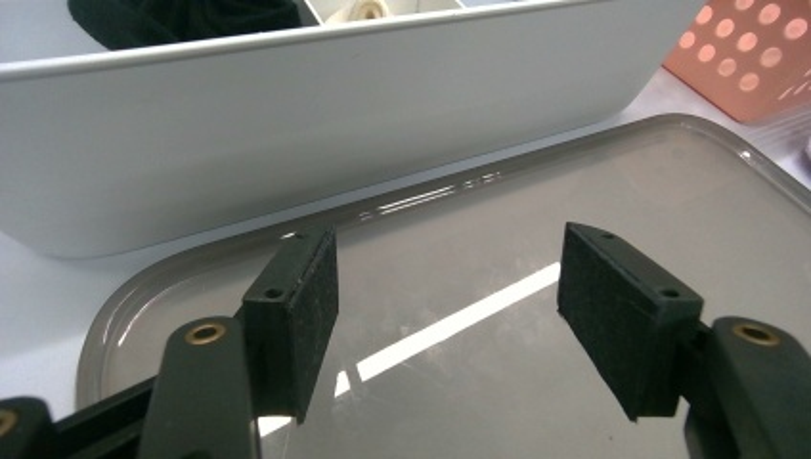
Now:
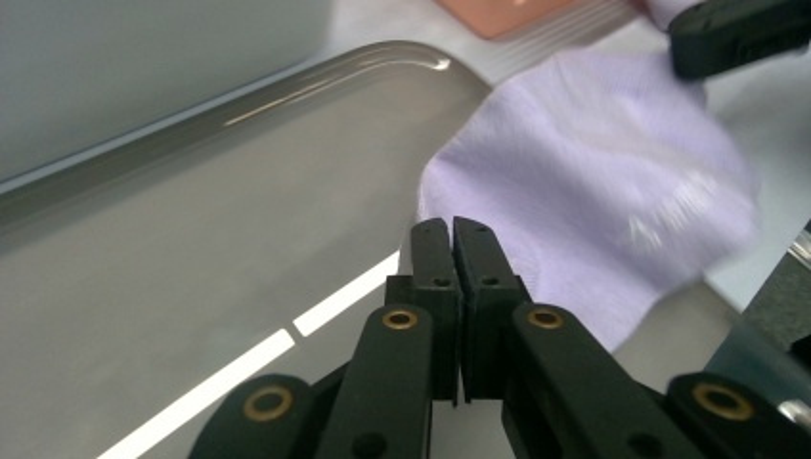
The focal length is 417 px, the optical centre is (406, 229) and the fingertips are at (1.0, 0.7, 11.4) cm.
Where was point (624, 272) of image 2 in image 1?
out of view
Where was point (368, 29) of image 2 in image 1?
[647, 104]
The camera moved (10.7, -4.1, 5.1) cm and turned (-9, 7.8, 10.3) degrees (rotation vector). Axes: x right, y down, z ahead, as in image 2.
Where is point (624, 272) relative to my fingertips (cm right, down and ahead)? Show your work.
Same point in image 1: out of view, so can't triangulate
Depth ≈ 12.7 cm
Right of the camera = (x − centre x) × depth / focal length = (624 − 406) × 12.7 / 417 = 6.6 cm
Down from the camera = (y − centre y) × depth / focal length = (272 − 229) × 12.7 / 417 = 1.3 cm
From the fingertips = (right, down, depth) − fingertips = (6.6, 1.3, 12.7) − (1.0, 0.7, 11.4) = (5.6, 0.6, 1.3) cm
Would closing now pinch that exact spot? no
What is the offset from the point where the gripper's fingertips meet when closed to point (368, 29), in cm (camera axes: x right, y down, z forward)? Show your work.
Same point in image 1: (647, 104)
Lens distortion: small
With the camera's turn undone = (647, 104) rotated by (9, -7.8, -10.3) degrees = (558, 2)
Parallax in x = 558 − 368 = 190 px
Pixels from centre = 558 − 406 = 152 px
Depth = (focal length × move right − pixels from centre × move ahead) / parallax = (417 × 10.7 − 152 × 5.1) / 190 = (4461.9 − 775.2) / 190 = 3686.7 / 190 = 19.4 cm
Right of the camera = (x − centre x) × depth / focal length = (368 − 406) × 19.4 / 417 = -1.8 cm
Down from the camera = (y − centre y) × depth / focal length = (29 − 229) × 19.4 / 417 = -9.3 cm
From the fingertips = (right, down, depth) − fingertips = (-1.8, -9.3, 19.4) − (1.0, 0.7, 11.4) = (-2.8, -10.0, 8.0) cm
Would closing now pinch that exact spot? no
